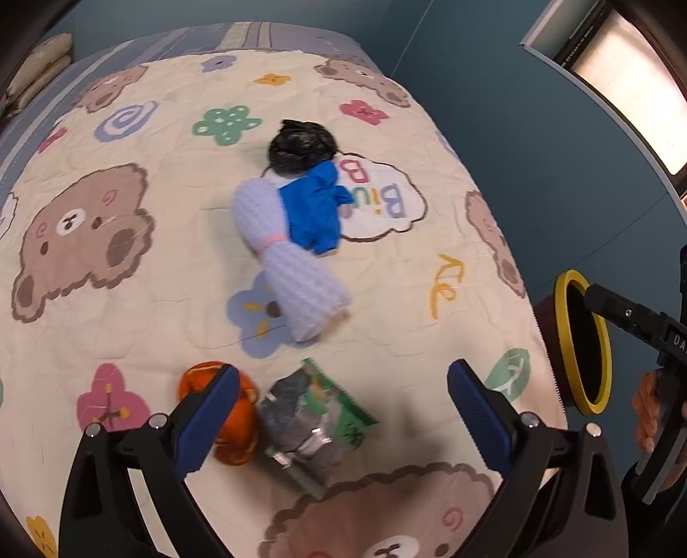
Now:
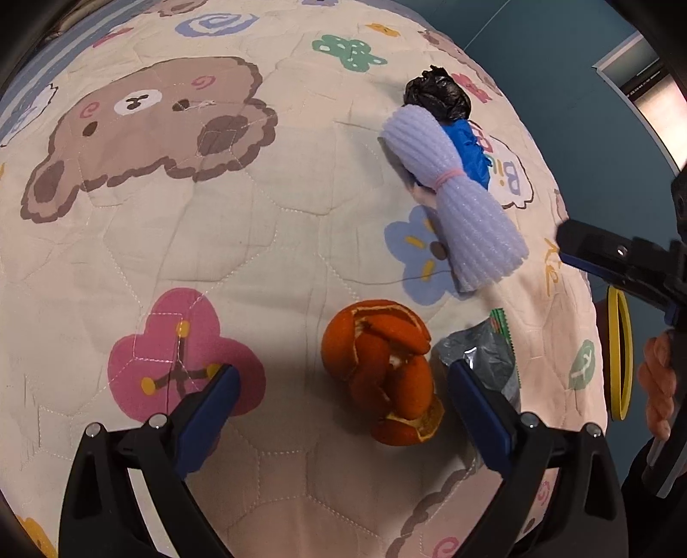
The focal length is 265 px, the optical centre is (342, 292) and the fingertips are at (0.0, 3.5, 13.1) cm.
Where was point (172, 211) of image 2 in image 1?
[97, 313]
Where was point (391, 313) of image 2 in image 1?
[208, 372]
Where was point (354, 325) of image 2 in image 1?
[187, 383]
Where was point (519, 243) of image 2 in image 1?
[325, 292]
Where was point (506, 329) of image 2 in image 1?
[318, 375]
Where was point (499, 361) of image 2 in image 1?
[306, 403]
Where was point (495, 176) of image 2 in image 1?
[367, 207]
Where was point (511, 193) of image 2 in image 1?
[391, 219]
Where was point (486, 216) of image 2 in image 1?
[293, 276]
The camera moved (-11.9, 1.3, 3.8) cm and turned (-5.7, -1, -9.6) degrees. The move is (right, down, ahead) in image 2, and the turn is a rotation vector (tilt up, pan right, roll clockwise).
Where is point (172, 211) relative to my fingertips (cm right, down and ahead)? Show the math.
In image 1: (97, 313)
Lens distortion: too large to triangulate
Depth ~ 12.6 cm
Right of the camera ~ -10.0 cm
Down from the camera ~ -4.7 cm
From the fingertips = (right, down, depth) - fingertips = (-10.0, -4.7, 12.6) - (0.0, 3.5, 13.1) = (-10.0, -8.2, -0.5) cm
Would the fingertips close on that exact spot? no
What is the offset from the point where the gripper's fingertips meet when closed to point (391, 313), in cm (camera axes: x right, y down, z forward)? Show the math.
In image 1: (208, 372)
Lens distortion: too large to triangulate
Depth ~ 12.9 cm
Right of the camera = (x - centre x) * depth / focal length = (391 - 342) * 12.9 / 265 = 2.4 cm
Down from the camera = (y - centre y) * depth / focal length = (313 - 292) * 12.9 / 265 = 1.0 cm
From the fingertips = (right, down, depth) - fingertips = (2.4, 1.0, 12.9) - (0.0, 3.5, 13.1) = (2.4, -2.5, -0.2) cm
Would the fingertips close on that exact spot? no
